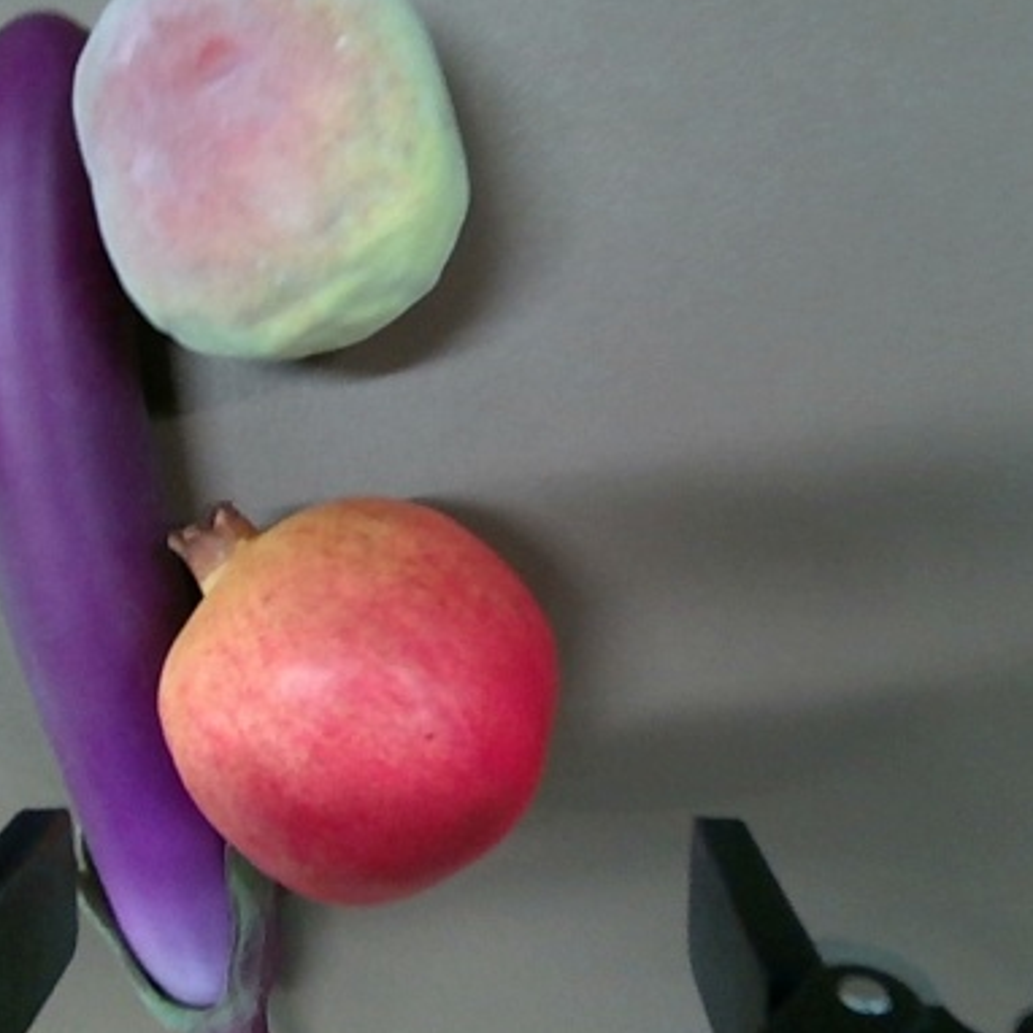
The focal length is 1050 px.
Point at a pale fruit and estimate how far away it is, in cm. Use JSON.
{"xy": [271, 144], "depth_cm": 17.0}
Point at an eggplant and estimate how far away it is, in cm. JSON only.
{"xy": [52, 509], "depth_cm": 21.6}
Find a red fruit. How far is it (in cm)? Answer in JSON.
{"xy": [361, 701], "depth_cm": 18.1}
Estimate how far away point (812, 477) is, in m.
0.229
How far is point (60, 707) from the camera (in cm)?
22.3
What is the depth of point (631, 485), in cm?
23.4
